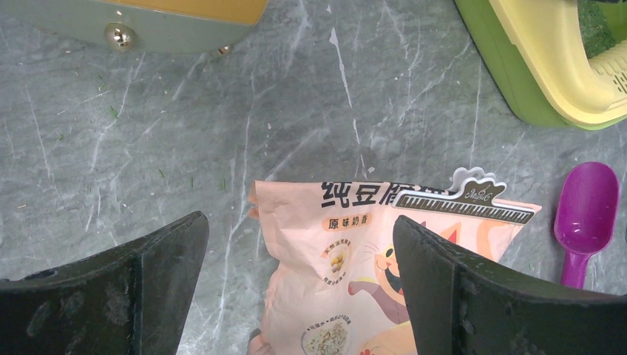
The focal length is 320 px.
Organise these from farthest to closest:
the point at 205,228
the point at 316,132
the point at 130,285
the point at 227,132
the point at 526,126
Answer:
1. the point at 526,126
2. the point at 316,132
3. the point at 227,132
4. the point at 205,228
5. the point at 130,285

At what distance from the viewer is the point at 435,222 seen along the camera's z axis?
0.963ft

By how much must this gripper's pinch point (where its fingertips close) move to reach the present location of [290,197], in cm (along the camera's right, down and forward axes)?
(-1.1, -0.4, 8.7)

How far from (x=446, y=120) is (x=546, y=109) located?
0.113 meters

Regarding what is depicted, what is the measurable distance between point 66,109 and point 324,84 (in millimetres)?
263

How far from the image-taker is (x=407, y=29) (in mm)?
411

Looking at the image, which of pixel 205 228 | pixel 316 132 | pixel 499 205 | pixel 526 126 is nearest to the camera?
pixel 205 228

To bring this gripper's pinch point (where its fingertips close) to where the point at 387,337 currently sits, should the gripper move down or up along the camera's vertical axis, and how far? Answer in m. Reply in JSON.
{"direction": "down", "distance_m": 0.130}

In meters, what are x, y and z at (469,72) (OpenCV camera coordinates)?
(0.212, -0.145, 0.431)

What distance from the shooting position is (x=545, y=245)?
0.438 meters

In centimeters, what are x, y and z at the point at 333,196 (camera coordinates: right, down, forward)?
(1.6, 1.3, 24.5)

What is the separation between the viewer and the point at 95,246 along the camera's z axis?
0.297 meters

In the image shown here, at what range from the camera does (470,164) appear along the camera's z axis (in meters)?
0.418

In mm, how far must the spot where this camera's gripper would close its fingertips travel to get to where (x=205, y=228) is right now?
45

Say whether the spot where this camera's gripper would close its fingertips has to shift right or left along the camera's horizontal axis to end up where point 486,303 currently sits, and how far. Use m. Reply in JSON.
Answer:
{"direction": "right", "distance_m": 0.044}

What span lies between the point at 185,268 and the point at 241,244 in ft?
0.699

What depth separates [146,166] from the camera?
1.034 feet

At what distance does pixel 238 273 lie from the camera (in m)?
0.329

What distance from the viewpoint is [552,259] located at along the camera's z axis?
0.439 m

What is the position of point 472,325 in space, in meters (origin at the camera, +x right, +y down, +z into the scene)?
(0.038, 0.035, 0.075)

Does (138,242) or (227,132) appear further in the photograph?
(227,132)

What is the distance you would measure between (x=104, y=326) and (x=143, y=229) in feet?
0.856

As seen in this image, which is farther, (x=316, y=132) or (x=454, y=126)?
(x=454, y=126)

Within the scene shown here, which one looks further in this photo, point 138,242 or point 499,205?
point 499,205

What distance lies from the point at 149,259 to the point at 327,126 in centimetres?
29.4

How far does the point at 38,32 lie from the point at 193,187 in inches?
8.07

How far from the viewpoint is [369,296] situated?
0.947 ft
